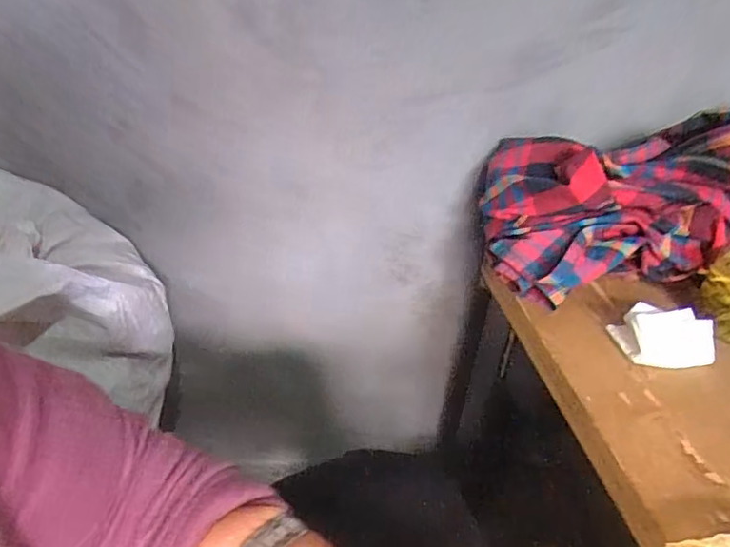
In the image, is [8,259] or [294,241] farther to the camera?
[294,241]

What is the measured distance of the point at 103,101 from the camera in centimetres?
52.0

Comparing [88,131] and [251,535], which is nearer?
[251,535]

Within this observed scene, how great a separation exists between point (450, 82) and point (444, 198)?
0.408 feet

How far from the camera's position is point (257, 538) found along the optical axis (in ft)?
0.852

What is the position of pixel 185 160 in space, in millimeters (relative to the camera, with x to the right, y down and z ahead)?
(-188, -117, 557)

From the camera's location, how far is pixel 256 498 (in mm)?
279

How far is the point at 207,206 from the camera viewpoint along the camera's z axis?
0.585 meters

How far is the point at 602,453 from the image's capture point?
377mm

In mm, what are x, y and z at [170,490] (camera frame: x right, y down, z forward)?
(-101, 112, 271)

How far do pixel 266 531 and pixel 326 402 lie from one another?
495 mm

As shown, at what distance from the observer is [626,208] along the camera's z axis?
0.496m

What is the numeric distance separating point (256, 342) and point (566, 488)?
1.358 ft

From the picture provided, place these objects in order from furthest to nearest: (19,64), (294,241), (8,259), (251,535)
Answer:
(294,241)
(19,64)
(8,259)
(251,535)

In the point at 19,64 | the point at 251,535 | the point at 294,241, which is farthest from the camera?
the point at 294,241

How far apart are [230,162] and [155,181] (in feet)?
0.280

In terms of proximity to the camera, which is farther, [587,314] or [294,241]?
[294,241]

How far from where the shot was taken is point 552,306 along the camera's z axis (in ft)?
1.611

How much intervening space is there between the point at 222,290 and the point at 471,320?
31.6 centimetres

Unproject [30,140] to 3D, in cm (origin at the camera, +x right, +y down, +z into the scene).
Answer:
(-33.6, -13.4, 52.9)

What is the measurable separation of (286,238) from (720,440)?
16.87 inches

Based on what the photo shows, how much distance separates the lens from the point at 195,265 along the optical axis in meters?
0.634

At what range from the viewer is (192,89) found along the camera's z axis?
0.527m
